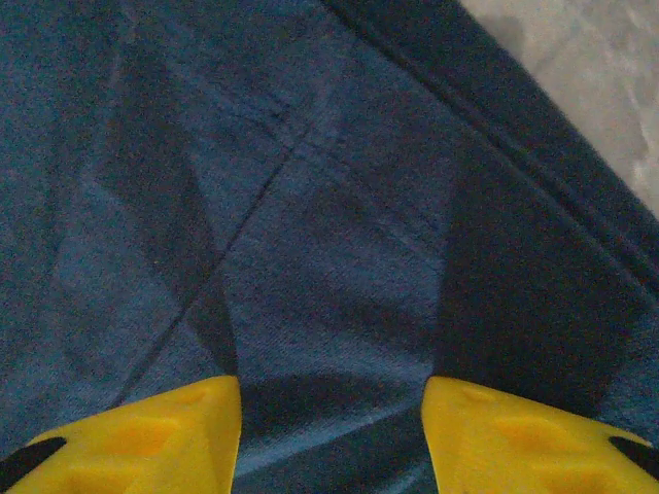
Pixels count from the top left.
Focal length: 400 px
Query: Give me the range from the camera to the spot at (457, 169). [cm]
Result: 7.5 cm
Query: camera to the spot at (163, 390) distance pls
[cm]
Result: 11.2 cm
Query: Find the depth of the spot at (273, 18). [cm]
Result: 7.3 cm
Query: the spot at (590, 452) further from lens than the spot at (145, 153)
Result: no
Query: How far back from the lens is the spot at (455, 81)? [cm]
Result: 7.0 cm
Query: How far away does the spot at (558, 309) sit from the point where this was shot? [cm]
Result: 7.9 cm
